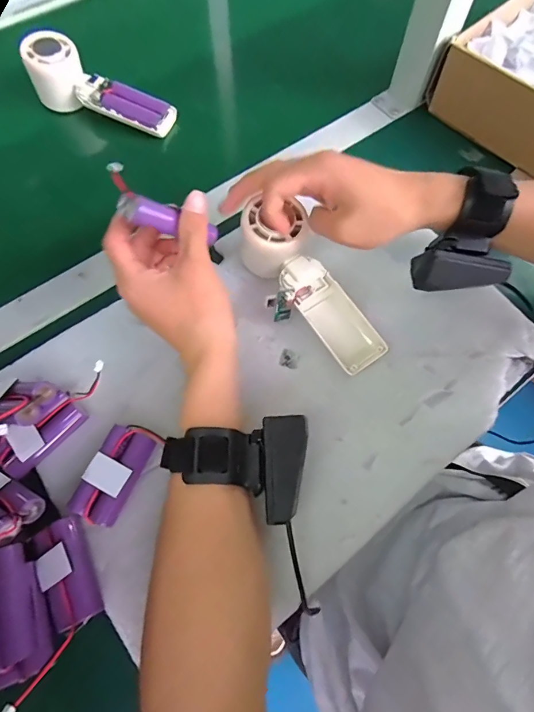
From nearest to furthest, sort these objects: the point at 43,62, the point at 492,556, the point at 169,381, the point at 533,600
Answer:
the point at 533,600 < the point at 492,556 < the point at 169,381 < the point at 43,62

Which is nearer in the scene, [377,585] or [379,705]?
[379,705]

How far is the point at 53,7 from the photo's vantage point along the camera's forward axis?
527 millimetres

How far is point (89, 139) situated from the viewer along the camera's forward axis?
1.560 ft

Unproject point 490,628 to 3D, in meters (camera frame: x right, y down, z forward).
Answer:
(0.128, 0.156, 0.227)

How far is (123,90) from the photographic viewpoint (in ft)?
1.452

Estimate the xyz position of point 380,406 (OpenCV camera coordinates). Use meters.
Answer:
(0.093, 0.041, 0.322)

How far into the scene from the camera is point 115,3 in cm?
56.0

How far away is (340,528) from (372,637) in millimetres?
127

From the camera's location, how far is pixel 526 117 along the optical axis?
38.9 cm

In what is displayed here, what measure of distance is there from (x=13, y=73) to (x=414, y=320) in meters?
0.564

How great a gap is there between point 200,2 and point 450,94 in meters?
0.473

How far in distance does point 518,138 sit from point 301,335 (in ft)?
1.025

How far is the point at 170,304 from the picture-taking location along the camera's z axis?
0.272 meters

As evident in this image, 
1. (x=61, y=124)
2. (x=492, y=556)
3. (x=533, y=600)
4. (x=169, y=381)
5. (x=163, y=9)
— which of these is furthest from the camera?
(x=163, y=9)

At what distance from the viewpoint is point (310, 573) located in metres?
0.278

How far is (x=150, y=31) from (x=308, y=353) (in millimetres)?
601

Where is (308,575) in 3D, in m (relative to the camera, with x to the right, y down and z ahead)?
(0.029, 0.153, 0.277)

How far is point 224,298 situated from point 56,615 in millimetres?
241

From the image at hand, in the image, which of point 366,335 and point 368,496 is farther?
point 366,335

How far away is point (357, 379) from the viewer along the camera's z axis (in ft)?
1.092

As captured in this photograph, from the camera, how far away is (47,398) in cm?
29.2

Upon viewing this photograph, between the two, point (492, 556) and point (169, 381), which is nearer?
point (492, 556)
